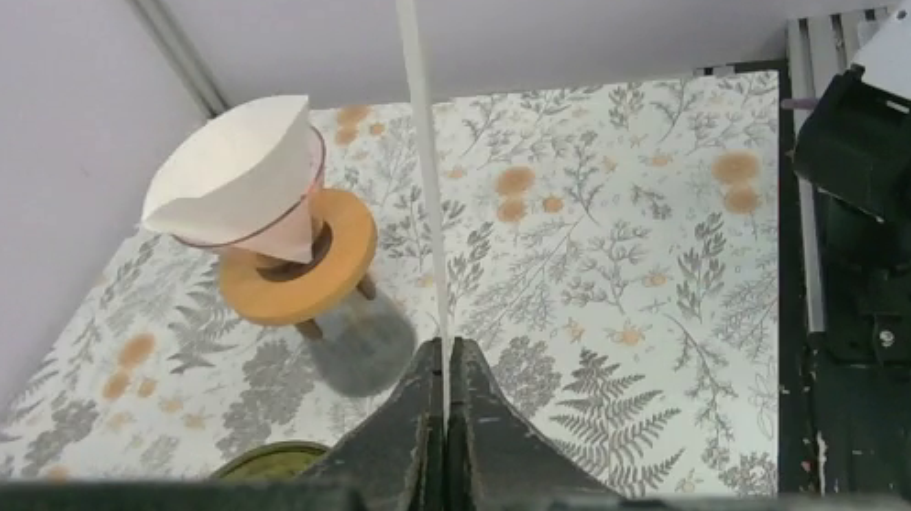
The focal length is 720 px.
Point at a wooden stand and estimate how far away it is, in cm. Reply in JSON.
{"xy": [261, 297], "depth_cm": 49.6}
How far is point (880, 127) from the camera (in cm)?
42.0
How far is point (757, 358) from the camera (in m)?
0.509
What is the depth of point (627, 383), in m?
0.528
